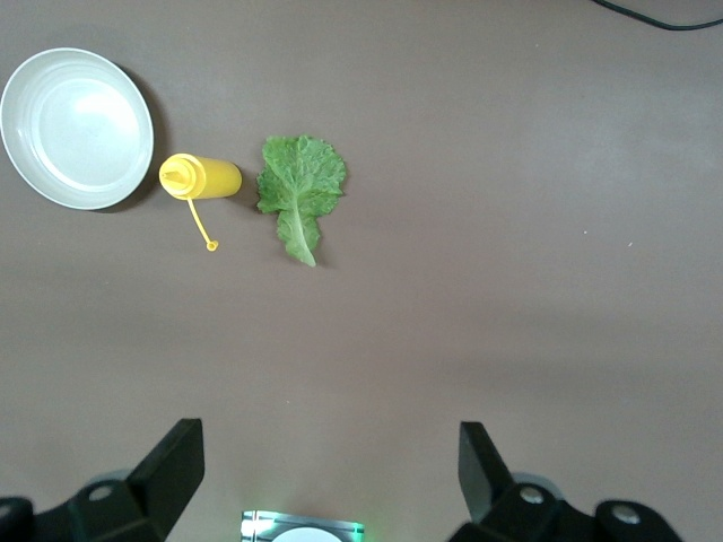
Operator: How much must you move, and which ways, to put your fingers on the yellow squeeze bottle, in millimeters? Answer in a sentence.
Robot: Go 163 millimetres left, 124 millimetres up and 301 millimetres forward.
